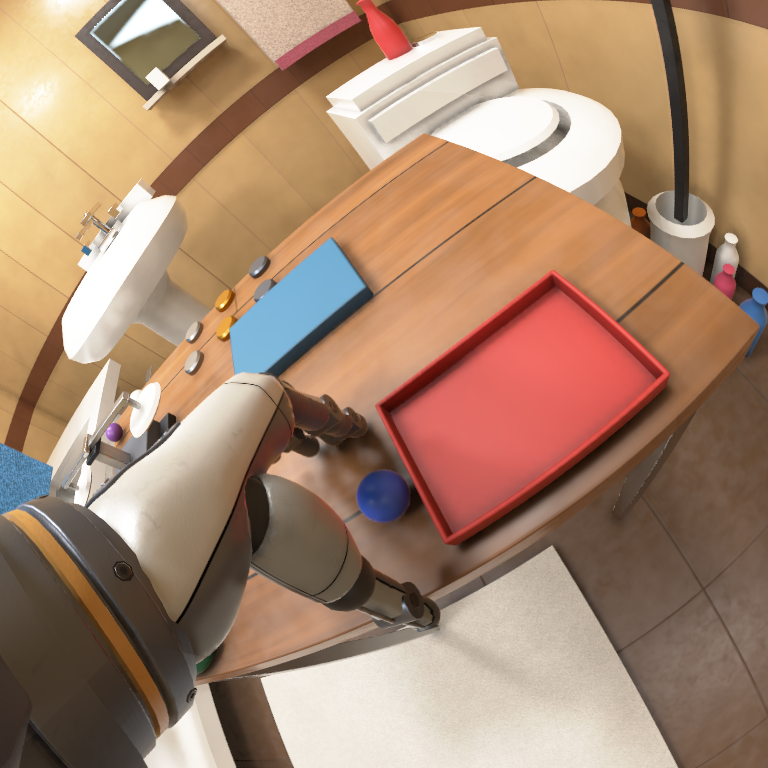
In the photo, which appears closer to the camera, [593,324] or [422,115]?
[593,324]

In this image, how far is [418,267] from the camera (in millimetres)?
268

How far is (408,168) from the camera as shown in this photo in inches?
13.72

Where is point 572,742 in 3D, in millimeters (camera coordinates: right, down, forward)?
(438, 834, 500)

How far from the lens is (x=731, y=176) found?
540 mm

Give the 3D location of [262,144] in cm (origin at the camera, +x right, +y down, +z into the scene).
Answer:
(-58.1, -114.5, 147.0)

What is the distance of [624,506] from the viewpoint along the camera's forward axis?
56.5 cm

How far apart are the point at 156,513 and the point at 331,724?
1240 mm

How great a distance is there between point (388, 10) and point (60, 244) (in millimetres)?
1988

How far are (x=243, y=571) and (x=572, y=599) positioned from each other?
899 mm

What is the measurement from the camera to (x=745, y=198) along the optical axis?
21.24 inches

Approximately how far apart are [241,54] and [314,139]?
0.58 meters

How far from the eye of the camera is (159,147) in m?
1.26

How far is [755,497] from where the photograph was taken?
549mm

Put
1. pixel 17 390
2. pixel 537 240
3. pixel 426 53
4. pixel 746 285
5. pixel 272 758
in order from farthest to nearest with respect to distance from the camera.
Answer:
pixel 17 390 > pixel 272 758 > pixel 746 285 > pixel 426 53 > pixel 537 240

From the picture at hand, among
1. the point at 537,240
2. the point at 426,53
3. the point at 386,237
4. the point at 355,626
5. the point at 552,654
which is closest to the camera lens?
the point at 355,626

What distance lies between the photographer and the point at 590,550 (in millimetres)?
741

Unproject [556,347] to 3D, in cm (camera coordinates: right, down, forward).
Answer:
(9.1, -1.9, 18.2)

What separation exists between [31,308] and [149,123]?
1222mm

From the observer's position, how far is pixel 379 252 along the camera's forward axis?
30.1cm

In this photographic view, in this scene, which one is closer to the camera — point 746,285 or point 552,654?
point 552,654

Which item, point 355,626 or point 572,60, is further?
point 572,60

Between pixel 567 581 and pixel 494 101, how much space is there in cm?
108.3
